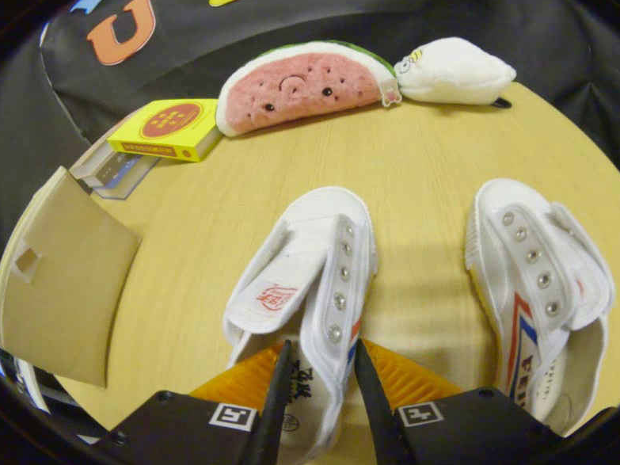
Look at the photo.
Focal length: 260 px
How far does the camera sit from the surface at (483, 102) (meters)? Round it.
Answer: Somewhere near 0.28 m.
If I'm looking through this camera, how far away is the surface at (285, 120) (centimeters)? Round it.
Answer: Somewhere near 38 cm.
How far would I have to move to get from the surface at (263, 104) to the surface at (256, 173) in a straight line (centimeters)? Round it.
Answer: About 13 cm apart.
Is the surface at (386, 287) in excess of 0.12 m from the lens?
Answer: Yep.
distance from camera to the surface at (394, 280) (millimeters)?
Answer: 186 mm, roughly.
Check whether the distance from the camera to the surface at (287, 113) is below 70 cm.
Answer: Yep.
